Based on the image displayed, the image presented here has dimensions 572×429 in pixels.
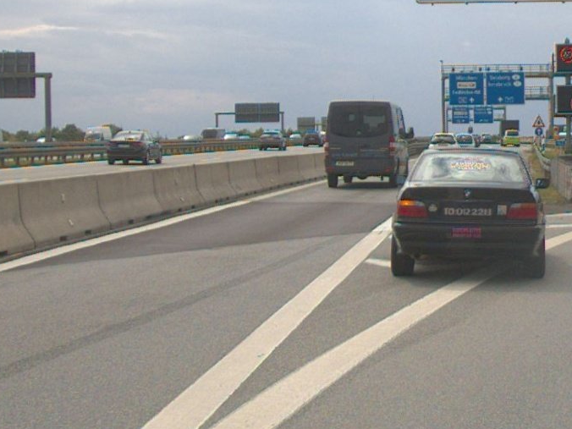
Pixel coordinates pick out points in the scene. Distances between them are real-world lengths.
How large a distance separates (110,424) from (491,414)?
203cm

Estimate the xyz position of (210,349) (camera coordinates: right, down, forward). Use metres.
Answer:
(-0.52, 0.90, 9.87)

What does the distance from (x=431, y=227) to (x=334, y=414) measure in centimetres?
647

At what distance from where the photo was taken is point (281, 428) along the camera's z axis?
7.20 meters

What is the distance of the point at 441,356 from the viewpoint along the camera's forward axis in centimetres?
943

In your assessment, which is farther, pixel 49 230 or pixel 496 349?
pixel 49 230

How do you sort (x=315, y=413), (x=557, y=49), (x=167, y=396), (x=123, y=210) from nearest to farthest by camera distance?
1. (x=315, y=413)
2. (x=167, y=396)
3. (x=123, y=210)
4. (x=557, y=49)

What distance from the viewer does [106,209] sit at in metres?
21.9

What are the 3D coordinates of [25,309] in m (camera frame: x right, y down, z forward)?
(-2.23, 0.77, 12.39)

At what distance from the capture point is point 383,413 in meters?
7.62

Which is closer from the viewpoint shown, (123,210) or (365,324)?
(365,324)

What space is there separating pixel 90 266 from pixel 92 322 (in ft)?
14.9

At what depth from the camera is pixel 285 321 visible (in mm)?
11352

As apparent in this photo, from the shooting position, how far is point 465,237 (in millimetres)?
13722

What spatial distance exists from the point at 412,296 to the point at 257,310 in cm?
170

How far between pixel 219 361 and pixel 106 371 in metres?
0.77

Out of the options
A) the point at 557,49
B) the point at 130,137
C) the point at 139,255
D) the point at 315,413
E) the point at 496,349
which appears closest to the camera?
the point at 315,413

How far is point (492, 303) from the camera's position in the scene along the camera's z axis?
12.4m

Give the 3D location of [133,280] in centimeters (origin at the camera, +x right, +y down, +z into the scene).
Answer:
(-155, 64, 1456)

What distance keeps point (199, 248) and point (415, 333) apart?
800cm

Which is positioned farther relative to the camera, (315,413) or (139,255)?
(139,255)

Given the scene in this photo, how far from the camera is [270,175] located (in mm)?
37450

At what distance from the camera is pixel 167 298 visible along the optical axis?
1298 cm
